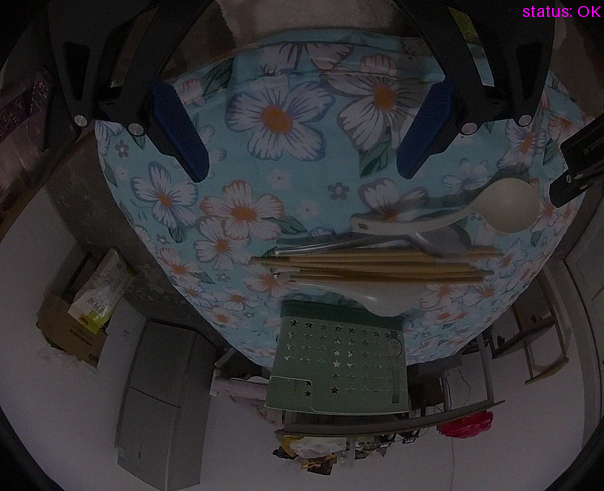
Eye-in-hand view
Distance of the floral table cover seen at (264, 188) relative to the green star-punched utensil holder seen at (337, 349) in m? Approximately 0.20 metres.
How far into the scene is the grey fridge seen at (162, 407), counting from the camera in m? Close to 1.25 metres.
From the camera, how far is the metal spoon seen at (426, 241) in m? It's roughly 0.19 metres from the lens.
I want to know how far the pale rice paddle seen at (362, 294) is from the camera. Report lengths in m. I'd estimate 0.24 metres.
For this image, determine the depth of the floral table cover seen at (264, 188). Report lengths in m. 0.17 metres.
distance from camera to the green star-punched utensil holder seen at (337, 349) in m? The depth is 0.26 metres.
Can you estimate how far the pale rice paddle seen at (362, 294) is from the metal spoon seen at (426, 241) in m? Looks like 0.09 metres.
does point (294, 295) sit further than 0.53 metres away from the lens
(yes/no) no
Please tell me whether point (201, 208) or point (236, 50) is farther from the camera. It would be point (201, 208).
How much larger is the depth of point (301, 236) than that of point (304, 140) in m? 0.06 metres behind.
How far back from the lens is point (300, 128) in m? It's about 0.14 metres away.
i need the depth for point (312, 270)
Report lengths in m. It's 0.24 metres away.
